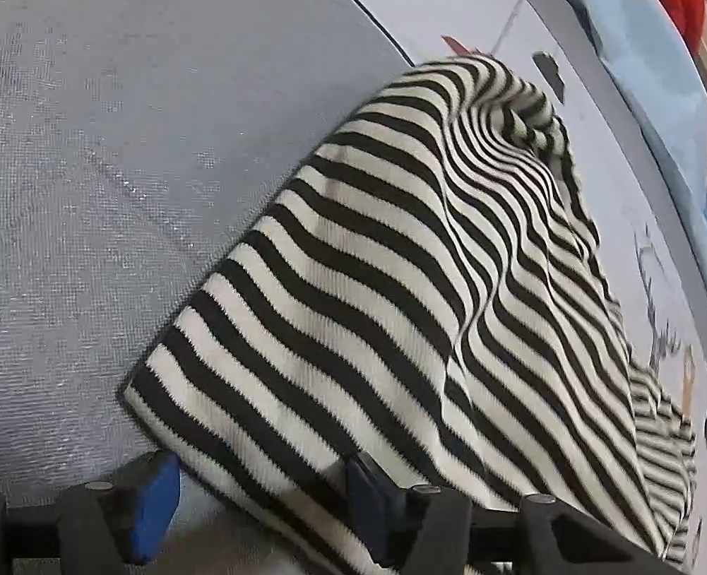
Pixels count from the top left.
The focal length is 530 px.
<question>between the surface at column 82, row 504 and the surface at column 335, row 388 which is further from camera</question>
<answer>Looks like the surface at column 335, row 388.</answer>
<question>What's the length of the vector from the surface at column 183, row 69 to the surface at column 82, row 504? I need it in cm.</question>
<answer>Around 19 centimetres, point to point.</answer>
<question>what's the gap in depth from the surface at column 112, row 548 to the surface at column 183, row 69
I need it in cm.</question>
<answer>Depth difference is 14 centimetres.</answer>
<question>Could you check if the surface at column 420, row 261 is closer to the camera than 8 centimetres?</question>
<answer>No.</answer>
